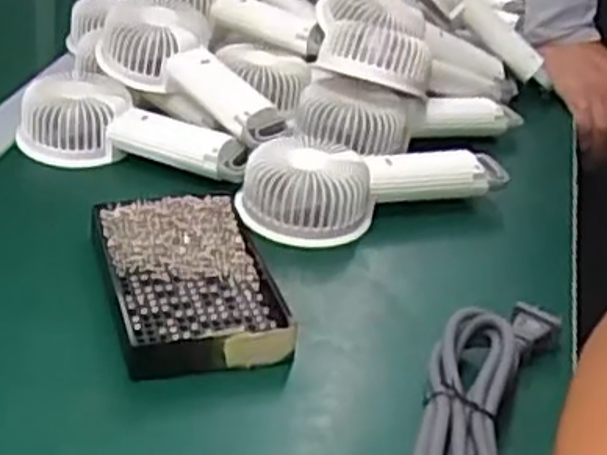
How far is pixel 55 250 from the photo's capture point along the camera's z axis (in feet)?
1.860

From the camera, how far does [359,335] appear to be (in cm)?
52.2

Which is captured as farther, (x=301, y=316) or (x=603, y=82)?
(x=603, y=82)

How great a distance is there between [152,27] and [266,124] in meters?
0.119

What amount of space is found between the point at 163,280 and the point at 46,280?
0.083m

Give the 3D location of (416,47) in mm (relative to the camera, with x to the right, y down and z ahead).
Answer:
(81, -130, 671)

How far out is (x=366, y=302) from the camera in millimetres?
550

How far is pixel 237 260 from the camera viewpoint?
0.535 metres

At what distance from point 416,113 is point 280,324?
26.7 centimetres

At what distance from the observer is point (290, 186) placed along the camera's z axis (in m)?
0.586

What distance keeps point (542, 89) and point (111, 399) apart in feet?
1.583

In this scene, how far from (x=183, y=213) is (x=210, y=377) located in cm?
11.9

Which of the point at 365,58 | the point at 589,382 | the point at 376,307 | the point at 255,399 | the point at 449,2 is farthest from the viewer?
the point at 449,2

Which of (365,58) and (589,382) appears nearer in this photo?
(589,382)

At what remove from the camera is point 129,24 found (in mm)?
679

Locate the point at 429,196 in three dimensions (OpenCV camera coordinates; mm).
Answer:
(84, -21, 632)

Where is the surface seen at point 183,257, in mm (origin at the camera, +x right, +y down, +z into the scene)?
(-70, 17, 530)

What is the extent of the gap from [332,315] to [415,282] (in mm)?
79

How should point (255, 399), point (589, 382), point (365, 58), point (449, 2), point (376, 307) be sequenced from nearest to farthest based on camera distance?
1. point (589, 382)
2. point (255, 399)
3. point (376, 307)
4. point (365, 58)
5. point (449, 2)

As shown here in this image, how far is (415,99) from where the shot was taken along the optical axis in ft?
2.268

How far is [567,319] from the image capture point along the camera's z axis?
0.529 metres

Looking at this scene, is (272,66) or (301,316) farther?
(272,66)

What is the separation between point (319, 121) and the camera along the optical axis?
661 mm
